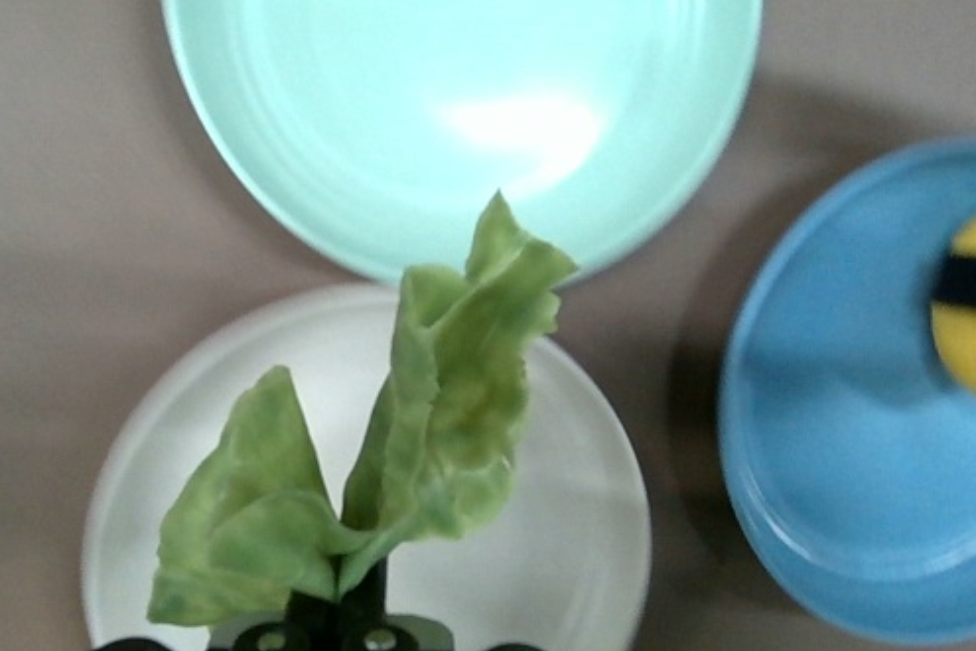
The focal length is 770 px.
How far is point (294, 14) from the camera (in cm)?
25.3
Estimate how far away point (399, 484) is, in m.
0.13
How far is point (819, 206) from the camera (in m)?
0.27
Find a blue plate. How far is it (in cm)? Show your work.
Pixel: (870, 472)
Endpoints: (868, 166), (868, 636)
Apparent size = 636 − 166 = 470 px
Real size ≈ 17.9 cm
Depth = focal length × real size ÷ apparent size = 770 × 17.9 ÷ 470 = 29.3 cm
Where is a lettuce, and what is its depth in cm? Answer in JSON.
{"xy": [253, 535], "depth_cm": 13.7}
